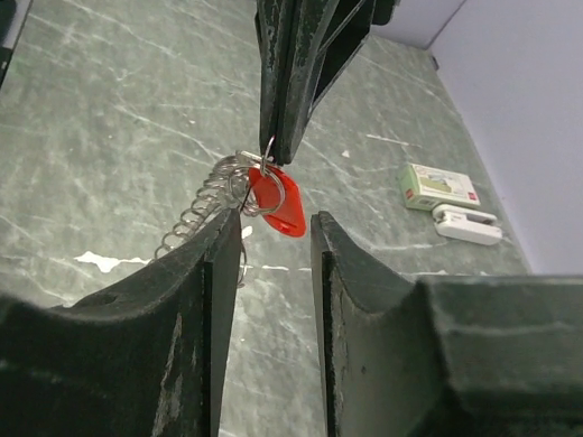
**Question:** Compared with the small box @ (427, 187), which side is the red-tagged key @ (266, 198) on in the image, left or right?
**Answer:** left

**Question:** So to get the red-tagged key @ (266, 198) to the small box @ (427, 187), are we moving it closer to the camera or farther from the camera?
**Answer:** farther

